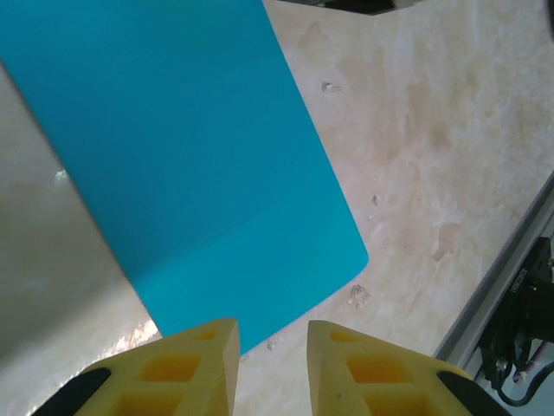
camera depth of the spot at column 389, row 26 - 199 mm.
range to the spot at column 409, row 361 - 67 mm.
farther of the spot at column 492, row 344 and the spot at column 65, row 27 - The spot at column 492, row 344.
